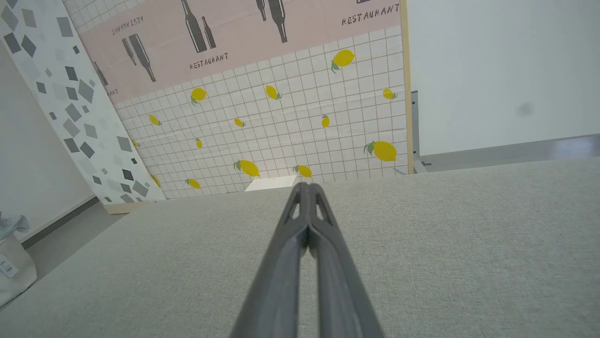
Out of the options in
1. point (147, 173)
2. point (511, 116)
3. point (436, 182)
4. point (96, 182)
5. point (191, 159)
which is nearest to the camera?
point (436, 182)

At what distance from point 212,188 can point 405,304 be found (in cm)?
110.6

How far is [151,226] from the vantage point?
0.449 m

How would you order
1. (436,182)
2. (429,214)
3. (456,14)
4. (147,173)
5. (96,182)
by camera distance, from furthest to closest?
(96,182) → (147,173) → (456,14) → (436,182) → (429,214)

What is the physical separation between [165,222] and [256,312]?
1.540 feet

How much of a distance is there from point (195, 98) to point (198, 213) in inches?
26.62

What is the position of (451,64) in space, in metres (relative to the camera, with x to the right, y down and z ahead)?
(0.569, -0.387, 0.848)

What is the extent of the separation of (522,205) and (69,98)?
1680 mm

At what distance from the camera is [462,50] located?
2.695ft

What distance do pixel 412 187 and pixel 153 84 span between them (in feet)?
3.512

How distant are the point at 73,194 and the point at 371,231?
7.213ft

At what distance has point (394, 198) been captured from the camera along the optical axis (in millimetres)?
339

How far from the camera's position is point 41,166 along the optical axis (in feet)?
4.813

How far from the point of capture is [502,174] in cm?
33.2

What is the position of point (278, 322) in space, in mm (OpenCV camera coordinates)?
(-5, 37, 55)

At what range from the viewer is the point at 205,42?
33.35 inches

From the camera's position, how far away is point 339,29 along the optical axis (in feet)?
2.410

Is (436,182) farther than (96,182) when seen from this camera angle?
No

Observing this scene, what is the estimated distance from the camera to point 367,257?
0.252 meters

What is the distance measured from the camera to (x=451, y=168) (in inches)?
38.29

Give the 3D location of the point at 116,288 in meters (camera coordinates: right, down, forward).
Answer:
(-0.245, 0.162, 0.305)

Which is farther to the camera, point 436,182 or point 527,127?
point 527,127

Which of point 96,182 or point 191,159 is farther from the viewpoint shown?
point 96,182
